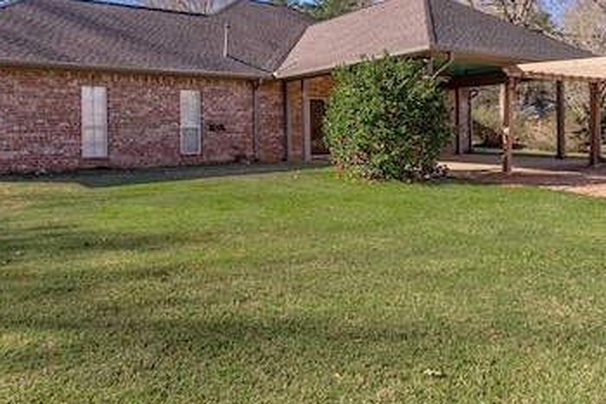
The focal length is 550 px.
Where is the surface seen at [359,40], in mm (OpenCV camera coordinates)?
(1382, -3958, 13060)

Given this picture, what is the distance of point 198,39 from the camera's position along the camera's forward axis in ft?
51.4

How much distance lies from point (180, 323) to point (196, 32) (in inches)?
552

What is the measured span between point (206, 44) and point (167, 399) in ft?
46.6

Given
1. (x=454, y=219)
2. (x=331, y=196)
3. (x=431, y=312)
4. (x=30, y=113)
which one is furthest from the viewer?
(x=30, y=113)

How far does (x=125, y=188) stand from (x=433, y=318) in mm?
7621

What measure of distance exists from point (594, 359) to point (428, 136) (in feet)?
24.1

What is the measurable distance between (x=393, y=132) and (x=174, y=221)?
15.5 feet

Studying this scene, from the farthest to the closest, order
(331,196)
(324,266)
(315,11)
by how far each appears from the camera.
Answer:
(315,11)
(331,196)
(324,266)

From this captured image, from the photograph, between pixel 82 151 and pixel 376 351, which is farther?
pixel 82 151

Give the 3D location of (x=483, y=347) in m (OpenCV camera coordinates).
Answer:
(1.00, 0.79, 3.11)

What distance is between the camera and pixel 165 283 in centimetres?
434

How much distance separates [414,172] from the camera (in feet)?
34.0

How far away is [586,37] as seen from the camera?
26.1 m

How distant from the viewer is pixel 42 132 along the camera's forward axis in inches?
501

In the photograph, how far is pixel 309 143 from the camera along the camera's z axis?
15982mm

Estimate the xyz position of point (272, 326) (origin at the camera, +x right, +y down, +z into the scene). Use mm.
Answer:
(-182, 748, 3434)

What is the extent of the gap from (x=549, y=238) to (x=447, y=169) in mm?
6318

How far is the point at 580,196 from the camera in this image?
26.9 ft

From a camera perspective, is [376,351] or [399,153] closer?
[376,351]

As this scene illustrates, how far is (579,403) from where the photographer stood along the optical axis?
2.53 meters

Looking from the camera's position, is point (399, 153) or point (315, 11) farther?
point (315, 11)

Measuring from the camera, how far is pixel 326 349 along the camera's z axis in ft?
10.2
